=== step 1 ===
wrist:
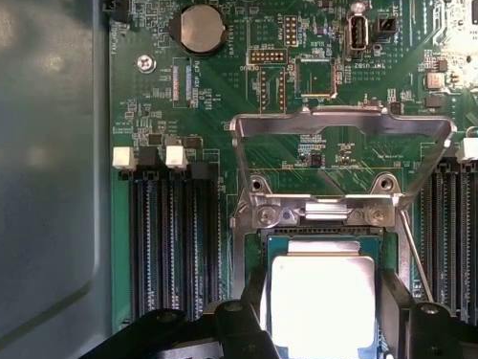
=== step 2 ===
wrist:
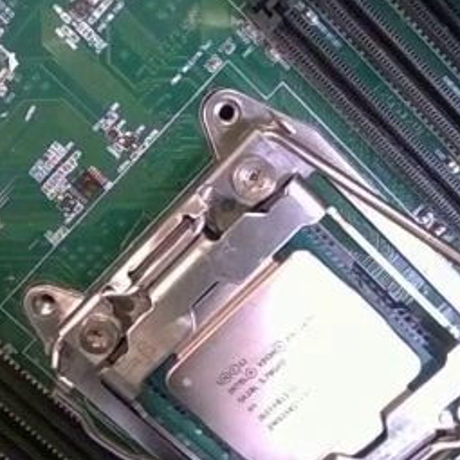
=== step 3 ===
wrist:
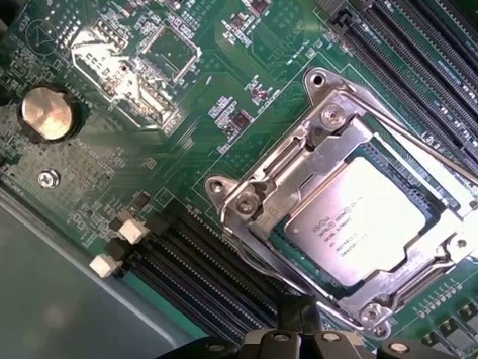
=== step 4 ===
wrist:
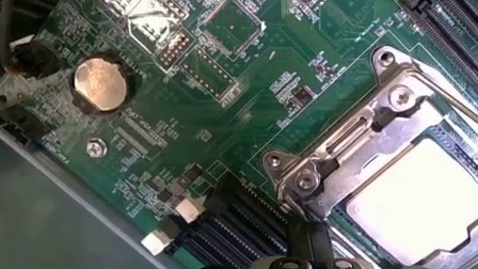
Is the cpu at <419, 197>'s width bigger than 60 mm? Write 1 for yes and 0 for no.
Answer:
0
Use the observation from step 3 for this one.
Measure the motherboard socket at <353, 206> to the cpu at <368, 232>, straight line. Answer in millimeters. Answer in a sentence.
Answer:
The cpu at <368, 232> lies at a distance from the motherboard socket at <353, 206> of about 12 mm.
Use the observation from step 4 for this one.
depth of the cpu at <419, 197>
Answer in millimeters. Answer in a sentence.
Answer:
Looking through the camera, the cpu at <419, 197> is about 154 mm away.
